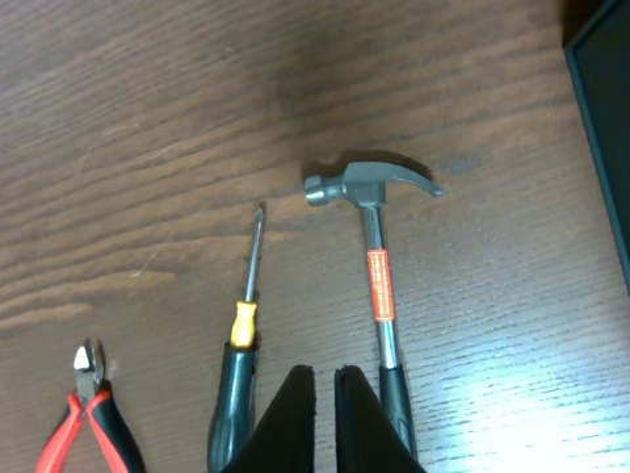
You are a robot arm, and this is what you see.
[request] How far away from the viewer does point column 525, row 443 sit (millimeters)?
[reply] 209 mm
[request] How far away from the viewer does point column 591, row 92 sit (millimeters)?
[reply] 183 mm
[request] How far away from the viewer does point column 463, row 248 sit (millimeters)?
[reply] 211 mm
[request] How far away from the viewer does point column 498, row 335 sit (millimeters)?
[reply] 209 mm
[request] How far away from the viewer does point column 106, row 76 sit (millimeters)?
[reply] 250 mm
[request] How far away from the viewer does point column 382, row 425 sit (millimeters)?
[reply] 66 mm
